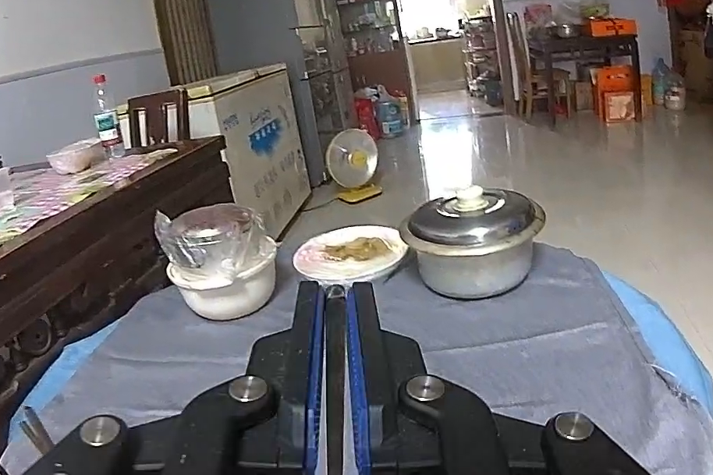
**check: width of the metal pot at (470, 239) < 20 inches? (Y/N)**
Y.

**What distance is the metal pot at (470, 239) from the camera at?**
24.8 inches.

